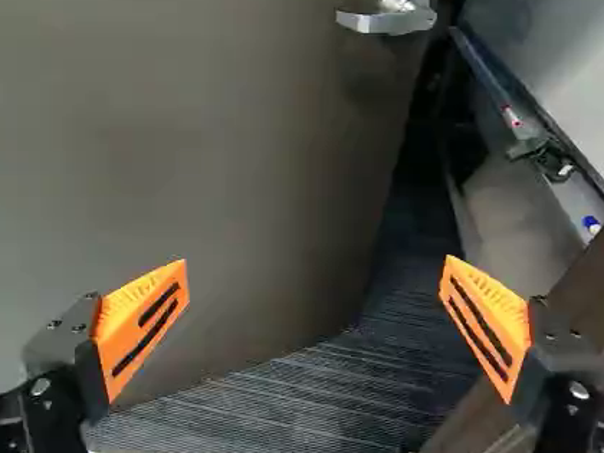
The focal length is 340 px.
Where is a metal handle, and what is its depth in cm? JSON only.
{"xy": [406, 12], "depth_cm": 46.6}
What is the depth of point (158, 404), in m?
0.959
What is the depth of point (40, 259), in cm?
57.1
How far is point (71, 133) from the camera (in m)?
0.460
